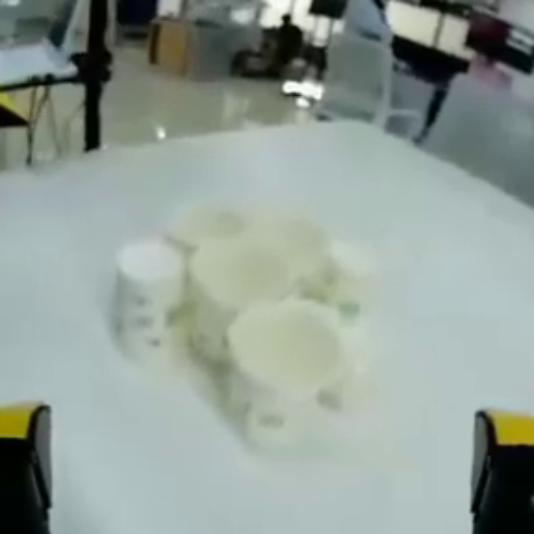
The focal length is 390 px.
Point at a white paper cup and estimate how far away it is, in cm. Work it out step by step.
Pixel: (234, 275)
Edge pixels: (190, 329), (264, 249)
Size in the image = sqrt((264 - 190)^2 + (329 - 249)^2) = 109 px
Real size: about 8.6 cm
Distance = focal length * real size / size in the image = 390 * 8.6 / 109 = 30.8 cm
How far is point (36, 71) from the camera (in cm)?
48.9
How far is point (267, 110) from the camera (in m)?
4.097
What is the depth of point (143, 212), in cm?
49.4
